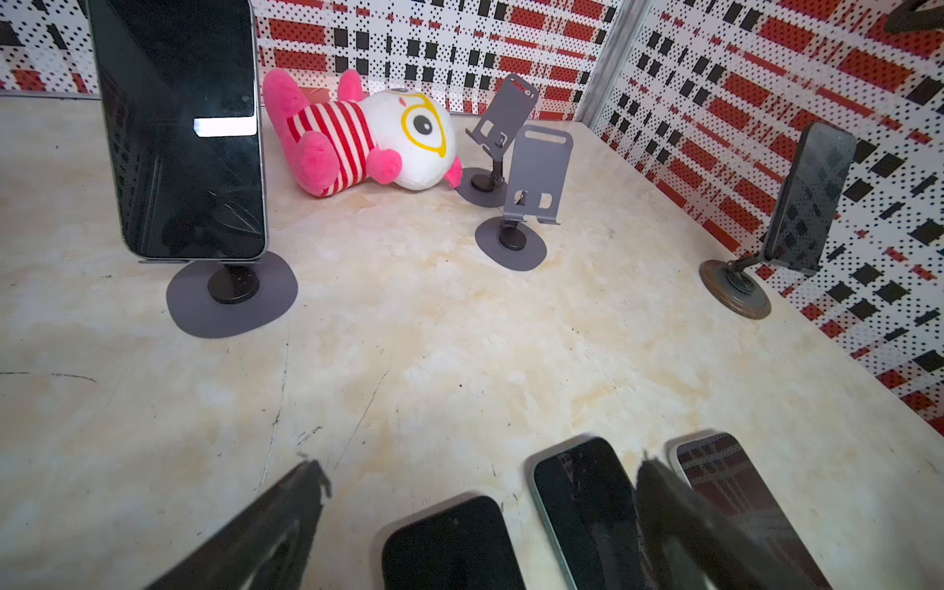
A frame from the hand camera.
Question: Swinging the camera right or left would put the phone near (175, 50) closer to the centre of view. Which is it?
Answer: Left

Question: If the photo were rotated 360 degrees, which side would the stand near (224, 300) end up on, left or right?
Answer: Left

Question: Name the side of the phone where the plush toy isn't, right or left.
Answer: Left

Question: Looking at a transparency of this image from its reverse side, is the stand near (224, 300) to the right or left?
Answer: Right

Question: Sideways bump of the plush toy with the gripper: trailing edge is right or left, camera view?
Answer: Right

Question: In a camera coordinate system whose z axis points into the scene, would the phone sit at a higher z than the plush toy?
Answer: No

